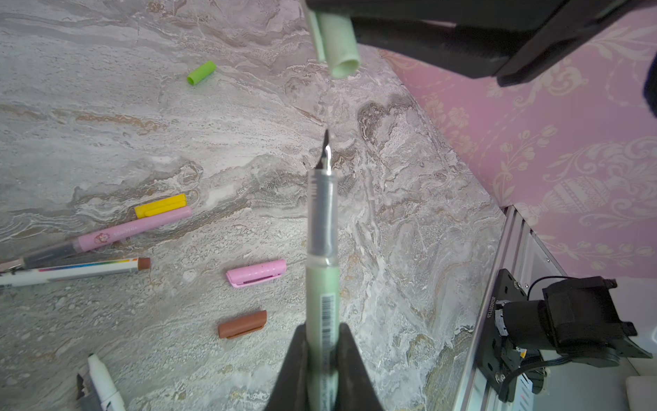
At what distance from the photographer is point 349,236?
31.7 centimetres

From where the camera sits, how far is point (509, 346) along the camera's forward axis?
368 millimetres

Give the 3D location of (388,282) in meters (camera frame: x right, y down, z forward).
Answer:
(0.080, 0.097, 0.321)

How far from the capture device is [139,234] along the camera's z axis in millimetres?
208

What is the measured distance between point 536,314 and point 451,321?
121mm

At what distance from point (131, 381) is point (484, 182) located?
72.8cm

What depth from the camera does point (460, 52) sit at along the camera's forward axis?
0.092 meters

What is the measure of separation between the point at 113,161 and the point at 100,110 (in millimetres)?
56

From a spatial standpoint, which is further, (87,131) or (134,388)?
(87,131)

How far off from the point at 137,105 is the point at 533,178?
743mm

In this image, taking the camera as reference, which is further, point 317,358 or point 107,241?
point 107,241

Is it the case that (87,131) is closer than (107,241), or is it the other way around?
(107,241)

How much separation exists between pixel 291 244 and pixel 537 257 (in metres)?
0.602

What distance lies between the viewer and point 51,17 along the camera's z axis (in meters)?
0.237

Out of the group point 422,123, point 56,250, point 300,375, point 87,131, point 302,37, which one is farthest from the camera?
point 422,123

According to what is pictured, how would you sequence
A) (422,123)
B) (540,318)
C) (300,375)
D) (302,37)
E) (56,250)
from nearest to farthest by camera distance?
1. (300,375)
2. (56,250)
3. (540,318)
4. (302,37)
5. (422,123)

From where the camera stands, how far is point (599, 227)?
518mm

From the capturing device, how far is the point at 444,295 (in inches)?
14.39

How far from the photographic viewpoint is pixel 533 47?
8.3 centimetres

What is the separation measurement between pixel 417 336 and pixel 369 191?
19.5 cm

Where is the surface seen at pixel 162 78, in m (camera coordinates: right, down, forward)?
(-0.196, -0.139, 0.271)

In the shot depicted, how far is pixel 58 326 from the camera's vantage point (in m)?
0.165

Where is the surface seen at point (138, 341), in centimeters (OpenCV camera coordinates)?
(-14.9, 9.9, 18.2)
